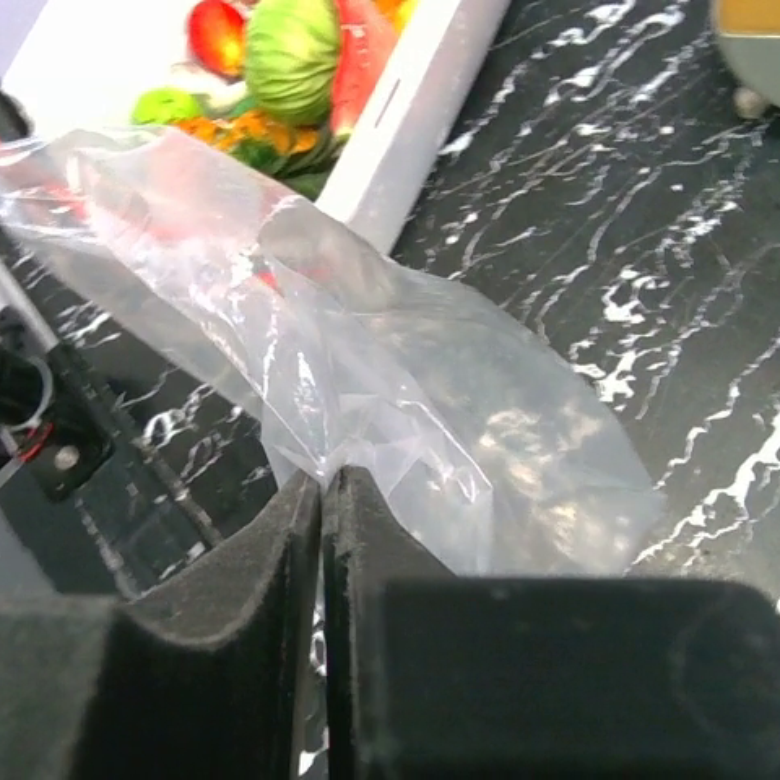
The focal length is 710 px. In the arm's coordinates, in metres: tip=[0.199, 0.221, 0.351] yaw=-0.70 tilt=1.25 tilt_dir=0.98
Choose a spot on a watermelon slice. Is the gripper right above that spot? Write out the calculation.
Watermelon slice: pixel (369, 36)
Going straight down, the gripper lands at: (510, 596)
Offset right in the picture ≈ -0.052 m
Offset up in the picture ≈ 0.374 m
Picture right, in the arm's axes = (cos(yaw), sin(yaw)) = (cos(-0.70), sin(-0.70)) = (0.765, -0.644)
Picture up, in the arm's axes = (-sin(yaw), cos(yaw)) = (0.644, 0.765)
Move = offset right × picture right + offset up × picture up = -0.052 × (0.765, -0.644) + 0.374 × (0.644, 0.765) = (0.201, 0.320) m
New position = tip + move = (0.199, 0.221) + (0.201, 0.320) = (0.400, 0.541) m
Distance to move = √(0.201² + 0.320²) = 0.378 m
Lined up (within 0.02 m)? 0.378 ≥ 0.02, so no
